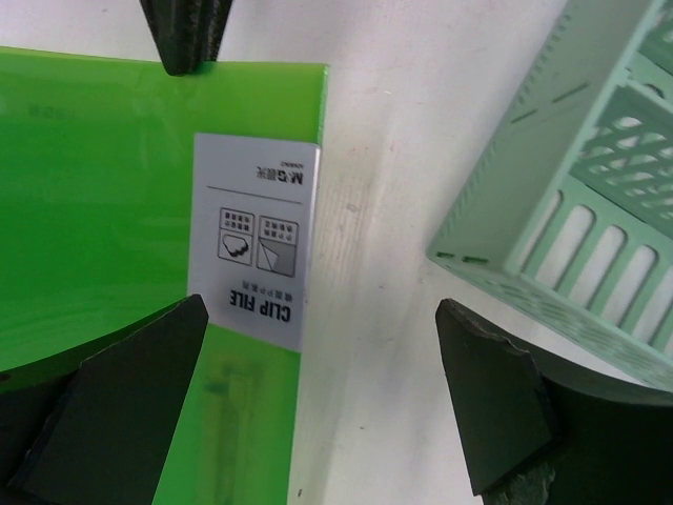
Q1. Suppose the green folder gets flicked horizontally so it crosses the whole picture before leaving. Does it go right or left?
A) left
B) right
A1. B

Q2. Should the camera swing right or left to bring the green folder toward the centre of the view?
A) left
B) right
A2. A

